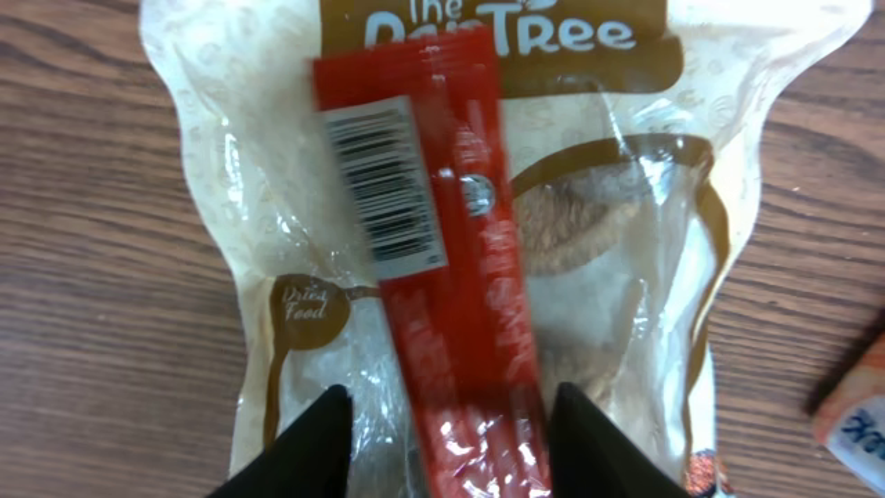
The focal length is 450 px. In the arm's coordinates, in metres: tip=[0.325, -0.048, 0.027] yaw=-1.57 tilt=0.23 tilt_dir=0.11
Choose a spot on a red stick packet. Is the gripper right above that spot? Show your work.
Red stick packet: at (407, 94)
Going straight down, the gripper lands at: (440, 395)
Gap right in the picture ≈ -0.008 m
Gap up in the picture ≈ 0.064 m
Picture right, in the arm's axes = (cos(yaw), sin(yaw)) = (cos(-1.57), sin(-1.57)) = (0.001, -1.000)
Picture up, in the arm's axes = (-sin(yaw), cos(yaw)) = (1.000, 0.001)
Move = gap right * picture right + gap up * picture up = -0.008 * (0.001, -1.000) + 0.064 * (1.000, 0.001) = (0.064, 0.008) m
Target = tip + move = (0.325, -0.048) + (0.064, 0.008) = (0.389, -0.040) m
Distance to move = sqrt(0.064^2 + 0.008^2) = 0.064 m
Lined up (within 0.02 m)? 0.064 >= 0.02, so no
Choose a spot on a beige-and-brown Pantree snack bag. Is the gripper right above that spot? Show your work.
Beige-and-brown Pantree snack bag: at (622, 122)
Going straight down, the gripper lands at: (440, 395)
Gap right in the picture ≈ 0.040 m
Gap up in the picture ≈ 0.060 m
Picture right, in the arm's axes = (cos(yaw), sin(yaw)) = (cos(-1.57), sin(-1.57)) = (0.001, -1.000)
Picture up, in the arm's axes = (-sin(yaw), cos(yaw)) = (1.000, 0.001)
Move = gap right * picture right + gap up * picture up = 0.040 * (0.001, -1.000) + 0.060 * (1.000, 0.001) = (0.060, -0.040) m
Target = tip + move = (0.325, -0.048) + (0.060, -0.040) = (0.385, -0.088) m
Distance to move = sqrt(0.060^2 + (-0.040)^2) = 0.072 m
Lined up (within 0.02 m)? 0.072 >= 0.02, so no
